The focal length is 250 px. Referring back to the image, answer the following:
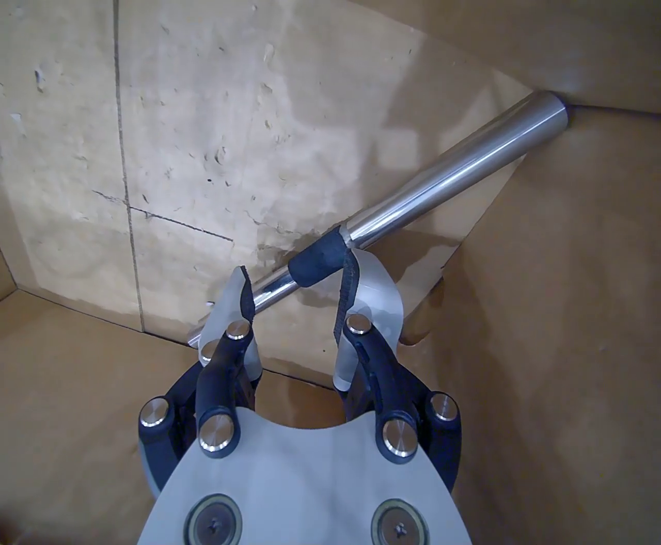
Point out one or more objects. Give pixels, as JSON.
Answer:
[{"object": "steel rod", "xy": [450, 154]}]

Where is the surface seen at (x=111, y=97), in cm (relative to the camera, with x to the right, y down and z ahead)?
(-11.4, -9.5, 13.3)

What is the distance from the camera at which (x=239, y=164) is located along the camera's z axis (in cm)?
15.0

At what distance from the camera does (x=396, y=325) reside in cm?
9.5

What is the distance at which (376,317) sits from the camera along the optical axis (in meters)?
0.096

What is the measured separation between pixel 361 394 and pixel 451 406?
0.028 m

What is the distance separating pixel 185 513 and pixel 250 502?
13 millimetres

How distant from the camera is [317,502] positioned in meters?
0.053

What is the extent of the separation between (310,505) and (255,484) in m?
0.013

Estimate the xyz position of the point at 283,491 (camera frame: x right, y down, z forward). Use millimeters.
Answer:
(-7, 51, 55)

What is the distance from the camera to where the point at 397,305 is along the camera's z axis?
9.6cm

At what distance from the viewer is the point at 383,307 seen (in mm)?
96

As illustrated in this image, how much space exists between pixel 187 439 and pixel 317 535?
46mm

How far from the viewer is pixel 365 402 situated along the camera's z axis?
0.251 feet

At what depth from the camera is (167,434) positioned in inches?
2.69
